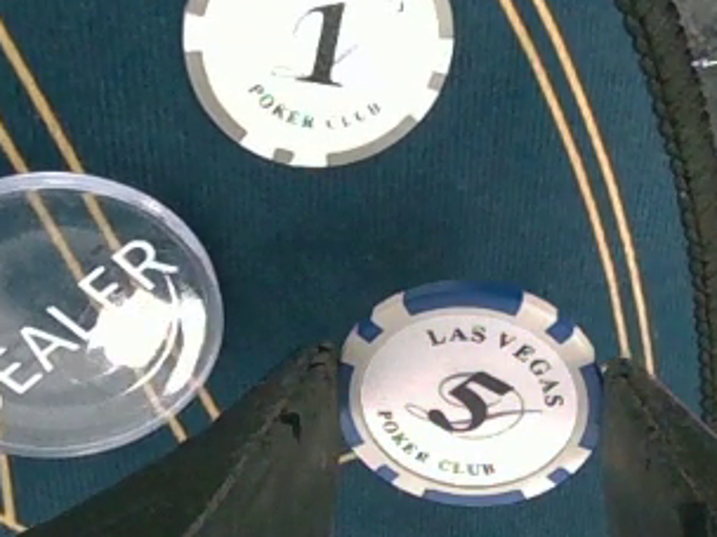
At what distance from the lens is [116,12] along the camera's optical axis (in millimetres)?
148

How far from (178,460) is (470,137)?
3.34 inches

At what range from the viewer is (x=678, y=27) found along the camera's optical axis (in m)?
0.165

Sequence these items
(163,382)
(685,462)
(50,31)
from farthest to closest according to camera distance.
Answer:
(163,382) > (50,31) > (685,462)

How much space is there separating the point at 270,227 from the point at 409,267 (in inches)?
1.01

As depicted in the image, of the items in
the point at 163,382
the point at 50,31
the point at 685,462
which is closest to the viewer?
the point at 685,462

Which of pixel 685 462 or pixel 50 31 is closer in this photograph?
pixel 685 462

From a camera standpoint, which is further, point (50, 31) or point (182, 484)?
point (50, 31)

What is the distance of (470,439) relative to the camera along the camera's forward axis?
0.151 metres

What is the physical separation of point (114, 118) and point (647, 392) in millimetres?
88

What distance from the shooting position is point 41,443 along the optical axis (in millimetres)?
178

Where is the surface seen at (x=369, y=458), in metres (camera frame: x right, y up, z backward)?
(0.002, -0.029, -0.155)

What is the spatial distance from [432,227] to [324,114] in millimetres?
30

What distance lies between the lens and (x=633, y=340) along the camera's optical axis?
19.6 cm

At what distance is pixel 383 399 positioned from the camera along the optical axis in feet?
0.489

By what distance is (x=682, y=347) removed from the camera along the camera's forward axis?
0.656ft

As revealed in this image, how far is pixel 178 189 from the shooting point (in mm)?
164

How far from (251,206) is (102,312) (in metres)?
0.029

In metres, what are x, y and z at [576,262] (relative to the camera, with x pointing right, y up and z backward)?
(0.040, 0.001, -0.185)

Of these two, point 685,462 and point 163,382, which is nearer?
point 685,462

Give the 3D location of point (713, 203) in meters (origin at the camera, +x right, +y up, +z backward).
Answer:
(0.066, 0.012, -0.184)

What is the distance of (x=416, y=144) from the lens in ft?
0.548

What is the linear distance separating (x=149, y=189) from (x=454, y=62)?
51 millimetres
